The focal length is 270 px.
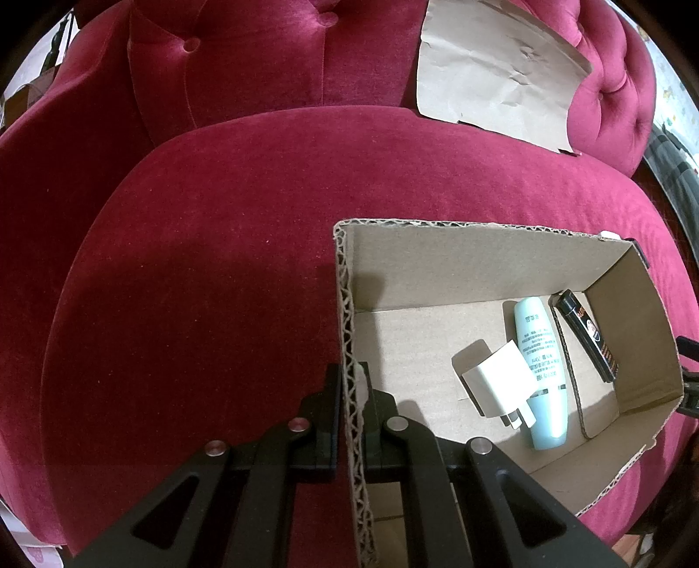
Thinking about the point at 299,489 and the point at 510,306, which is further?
the point at 510,306

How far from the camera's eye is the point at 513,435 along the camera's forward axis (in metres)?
0.113

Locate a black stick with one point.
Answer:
[588,334]

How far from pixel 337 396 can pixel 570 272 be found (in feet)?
0.518

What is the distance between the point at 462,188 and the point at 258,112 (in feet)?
0.943

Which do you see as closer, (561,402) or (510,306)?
(561,402)

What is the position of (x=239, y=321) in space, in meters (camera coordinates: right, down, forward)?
(-0.059, 0.011, 0.141)

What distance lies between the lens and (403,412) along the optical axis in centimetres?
12.1

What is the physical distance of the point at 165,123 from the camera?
0.263 metres

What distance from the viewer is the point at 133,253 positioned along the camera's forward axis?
164 mm

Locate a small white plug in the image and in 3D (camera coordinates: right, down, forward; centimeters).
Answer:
[498,380], at (7.1, 3.6, 10.5)

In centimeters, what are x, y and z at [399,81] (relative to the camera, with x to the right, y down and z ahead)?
(7.2, -29.4, 26.3)

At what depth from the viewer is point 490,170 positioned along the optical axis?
215 millimetres

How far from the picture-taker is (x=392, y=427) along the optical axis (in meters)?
0.072

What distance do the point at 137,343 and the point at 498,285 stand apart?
221 mm

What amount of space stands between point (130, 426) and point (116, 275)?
0.119m

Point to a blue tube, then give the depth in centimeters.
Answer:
(540, 372), 10.9 centimeters

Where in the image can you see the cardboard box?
(481, 262)

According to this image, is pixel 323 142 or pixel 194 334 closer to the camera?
pixel 194 334

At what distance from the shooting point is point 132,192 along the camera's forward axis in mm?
203

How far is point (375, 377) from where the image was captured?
0.128 metres
